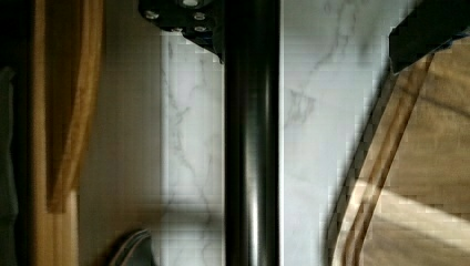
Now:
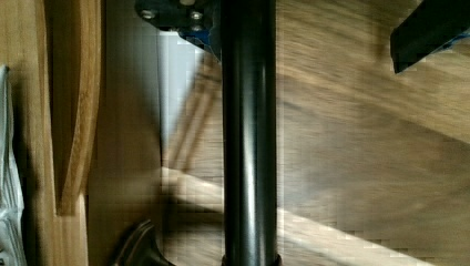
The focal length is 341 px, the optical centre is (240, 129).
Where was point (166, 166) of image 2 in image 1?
[361, 182]
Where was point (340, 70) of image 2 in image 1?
out of view
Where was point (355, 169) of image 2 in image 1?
out of view
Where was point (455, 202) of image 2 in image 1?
out of view
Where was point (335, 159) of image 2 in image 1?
out of view
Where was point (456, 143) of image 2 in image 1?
out of view
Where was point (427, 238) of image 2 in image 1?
out of view
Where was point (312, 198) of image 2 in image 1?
out of view
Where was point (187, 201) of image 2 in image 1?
[382, 220]
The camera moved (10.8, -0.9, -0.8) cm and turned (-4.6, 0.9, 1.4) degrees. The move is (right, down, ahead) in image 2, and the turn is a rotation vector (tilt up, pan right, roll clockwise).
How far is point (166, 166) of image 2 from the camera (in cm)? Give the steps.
In image 1: (361, 182)
Lens distortion: small
Without the rotation = (361, 182) rotated by (4.6, -0.9, -1.4) degrees = (355, 151)
Parallax in x = 355 − 166 = 189 px
Pixels from centre = 355 − 240 = 115 px
Depth = (focal length × move right − pixels from centre × move ahead) ÷ parallax = (341 × 10.8 − 115 × (-0.8)) ÷ 189 = (3682.8 − (-92)) ÷ 189 = 3774.8 ÷ 189 = 20.0 cm
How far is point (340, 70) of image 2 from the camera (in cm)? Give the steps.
In image 1: out of view, so can't triangulate
Depth by eye ≈ 19.8 cm
